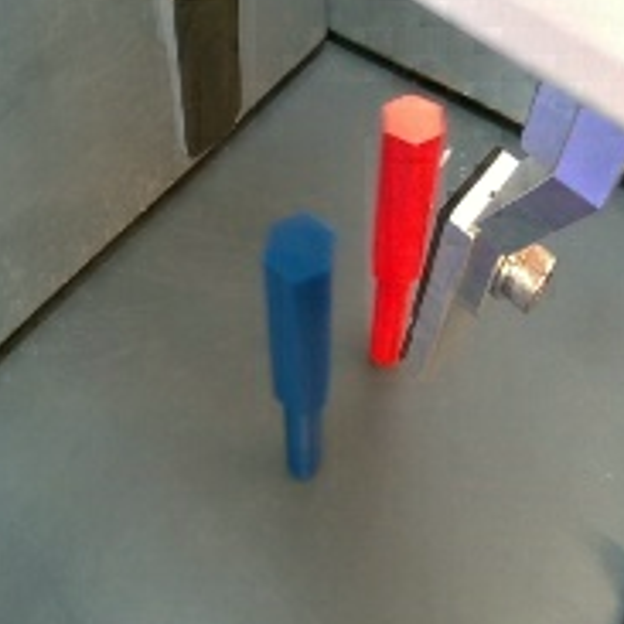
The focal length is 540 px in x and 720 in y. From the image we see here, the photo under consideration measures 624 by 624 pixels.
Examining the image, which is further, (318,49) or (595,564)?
(318,49)

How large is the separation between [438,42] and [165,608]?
1.003 feet

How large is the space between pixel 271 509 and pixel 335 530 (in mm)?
28

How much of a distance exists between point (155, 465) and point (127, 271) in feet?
0.32

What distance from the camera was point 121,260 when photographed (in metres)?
0.30

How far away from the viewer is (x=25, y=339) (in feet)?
0.88

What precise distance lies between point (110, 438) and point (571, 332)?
0.740 ft

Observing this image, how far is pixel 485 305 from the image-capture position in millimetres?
280

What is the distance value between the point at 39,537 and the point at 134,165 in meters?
0.16

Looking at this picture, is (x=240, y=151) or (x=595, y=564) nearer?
(x=595, y=564)

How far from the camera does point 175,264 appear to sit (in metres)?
0.29

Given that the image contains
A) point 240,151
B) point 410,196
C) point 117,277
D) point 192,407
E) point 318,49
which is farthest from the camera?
point 318,49

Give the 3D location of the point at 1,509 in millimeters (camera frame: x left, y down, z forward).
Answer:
(136, 65, 222)

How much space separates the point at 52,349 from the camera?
26.5cm

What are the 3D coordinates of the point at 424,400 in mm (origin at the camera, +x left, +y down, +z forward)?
(-52, 31, 251)

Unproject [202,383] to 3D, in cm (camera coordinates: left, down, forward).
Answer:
(5.3, 2.6, 25.5)

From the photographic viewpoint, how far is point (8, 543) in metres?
0.21

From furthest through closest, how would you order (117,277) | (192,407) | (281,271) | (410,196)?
1. (117,277)
2. (192,407)
3. (410,196)
4. (281,271)

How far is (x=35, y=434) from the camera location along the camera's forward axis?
241 mm

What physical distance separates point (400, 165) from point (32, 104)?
200 mm

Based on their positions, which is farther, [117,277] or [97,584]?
[117,277]

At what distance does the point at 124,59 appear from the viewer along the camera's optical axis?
0.993 ft

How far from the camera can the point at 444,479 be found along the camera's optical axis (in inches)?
9.13
